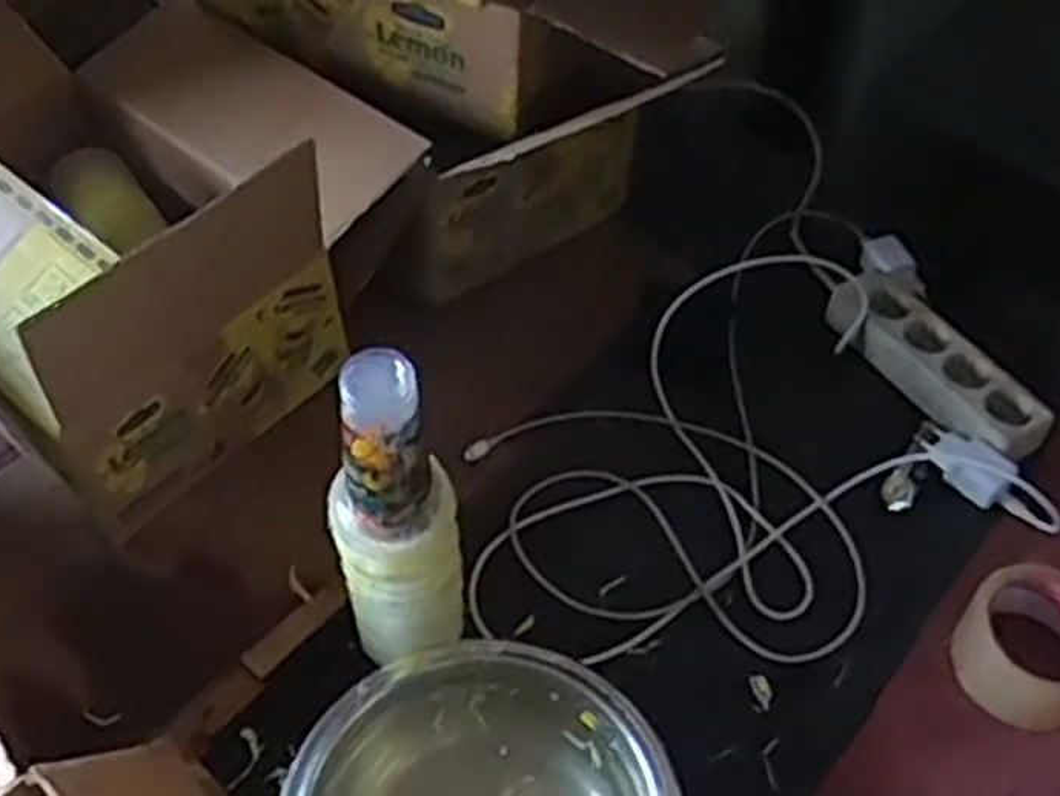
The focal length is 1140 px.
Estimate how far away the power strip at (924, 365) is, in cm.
93.8
